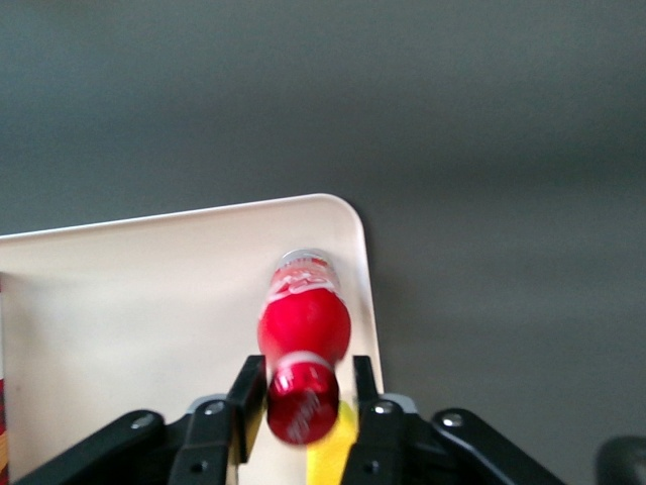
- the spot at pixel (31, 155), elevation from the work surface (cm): 0
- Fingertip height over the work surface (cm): 17
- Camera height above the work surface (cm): 32
